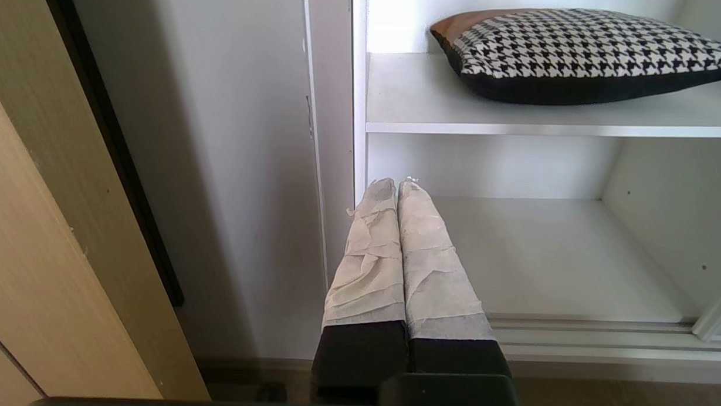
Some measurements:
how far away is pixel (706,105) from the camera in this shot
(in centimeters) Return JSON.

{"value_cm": 66.2}

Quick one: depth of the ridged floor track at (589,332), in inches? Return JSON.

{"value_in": 32.0}

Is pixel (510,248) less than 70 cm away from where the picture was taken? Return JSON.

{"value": false}

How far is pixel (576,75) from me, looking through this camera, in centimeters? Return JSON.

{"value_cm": 59.4}

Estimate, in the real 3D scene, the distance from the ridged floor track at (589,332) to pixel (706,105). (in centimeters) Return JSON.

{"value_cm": 48.1}

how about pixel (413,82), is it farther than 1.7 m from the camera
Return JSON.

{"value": false}

